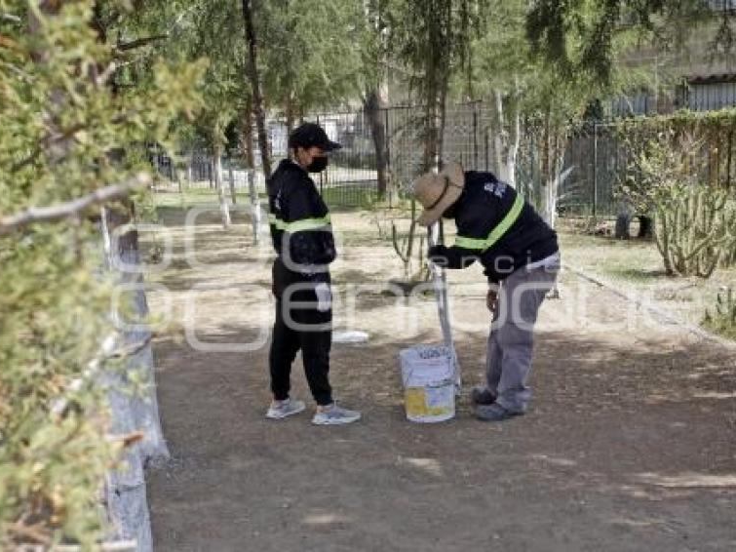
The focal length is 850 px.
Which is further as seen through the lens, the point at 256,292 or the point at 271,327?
the point at 256,292

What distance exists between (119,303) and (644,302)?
25.6 feet

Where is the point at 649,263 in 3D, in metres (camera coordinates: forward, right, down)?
(11.19, 3.74, -0.16)

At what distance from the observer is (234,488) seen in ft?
15.3

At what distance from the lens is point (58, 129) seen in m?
1.98

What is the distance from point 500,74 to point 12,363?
10.6 meters

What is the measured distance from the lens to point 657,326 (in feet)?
25.8

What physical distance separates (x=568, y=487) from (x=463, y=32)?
4102 mm

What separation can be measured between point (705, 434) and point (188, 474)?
3.11m

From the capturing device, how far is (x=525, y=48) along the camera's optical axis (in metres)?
9.90

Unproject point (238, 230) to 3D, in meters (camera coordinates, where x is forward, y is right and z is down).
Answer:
(16.68, -2.54, -0.89)

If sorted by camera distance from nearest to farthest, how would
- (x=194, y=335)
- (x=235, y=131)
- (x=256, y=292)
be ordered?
1. (x=194, y=335)
2. (x=256, y=292)
3. (x=235, y=131)

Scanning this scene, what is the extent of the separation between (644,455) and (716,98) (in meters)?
15.1

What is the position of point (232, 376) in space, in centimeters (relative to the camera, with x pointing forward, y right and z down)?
(682, -109, 81)

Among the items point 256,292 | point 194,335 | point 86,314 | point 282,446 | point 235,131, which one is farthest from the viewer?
point 235,131

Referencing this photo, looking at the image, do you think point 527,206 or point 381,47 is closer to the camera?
point 527,206

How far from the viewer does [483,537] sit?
3.98 meters

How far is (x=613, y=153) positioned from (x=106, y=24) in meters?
13.1

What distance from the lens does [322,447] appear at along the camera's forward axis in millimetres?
5206

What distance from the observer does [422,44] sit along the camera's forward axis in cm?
715

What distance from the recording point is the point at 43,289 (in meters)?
1.54

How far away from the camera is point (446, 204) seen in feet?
17.5

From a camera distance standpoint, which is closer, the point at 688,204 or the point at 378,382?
the point at 378,382
